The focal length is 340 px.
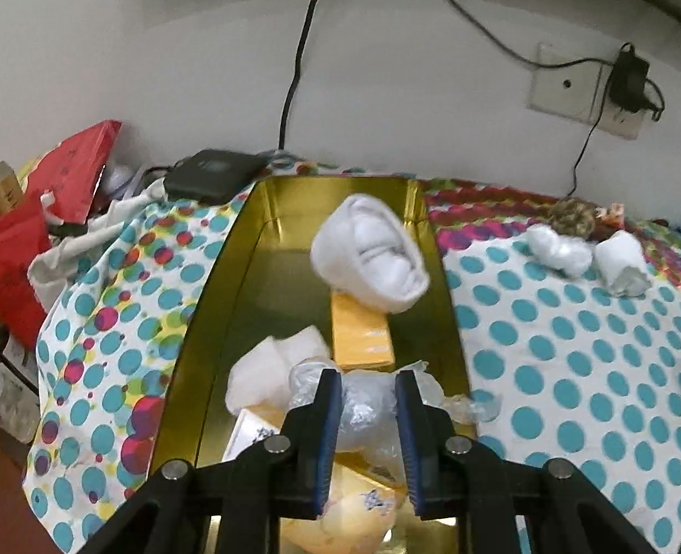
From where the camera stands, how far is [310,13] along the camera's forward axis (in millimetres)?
280

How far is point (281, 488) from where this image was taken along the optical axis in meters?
0.066

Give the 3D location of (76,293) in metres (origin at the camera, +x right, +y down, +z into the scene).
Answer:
(-0.275, 0.015, 0.274)

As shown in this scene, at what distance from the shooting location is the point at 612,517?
0.127 ft

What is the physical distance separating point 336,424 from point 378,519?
0.072 metres

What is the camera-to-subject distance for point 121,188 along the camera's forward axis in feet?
1.440

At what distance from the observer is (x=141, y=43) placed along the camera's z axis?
1.113 ft

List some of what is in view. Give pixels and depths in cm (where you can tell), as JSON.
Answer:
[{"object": "gold tin box", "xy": [240, 261], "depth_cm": 27.1}, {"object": "jar", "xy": [3, 399]}, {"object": "white wad", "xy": [268, 368], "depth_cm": 18.2}, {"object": "orange card", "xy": [362, 341], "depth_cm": 17.4}, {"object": "rolled white sock", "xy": [370, 255], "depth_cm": 16.6}, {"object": "crumpled clear plastic bag", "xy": [367, 404]}]

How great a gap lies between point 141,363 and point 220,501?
8.27 inches

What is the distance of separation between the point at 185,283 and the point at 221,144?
0.831 feet

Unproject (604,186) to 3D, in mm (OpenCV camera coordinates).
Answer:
(365, -132, 359)

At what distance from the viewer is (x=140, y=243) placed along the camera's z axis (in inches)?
12.44

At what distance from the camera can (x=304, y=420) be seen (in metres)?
0.089

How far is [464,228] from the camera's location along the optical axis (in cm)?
33.5

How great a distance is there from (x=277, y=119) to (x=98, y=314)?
0.317 m

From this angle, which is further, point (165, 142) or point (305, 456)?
point (165, 142)

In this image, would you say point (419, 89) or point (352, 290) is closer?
point (352, 290)

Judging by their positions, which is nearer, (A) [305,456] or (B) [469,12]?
(A) [305,456]
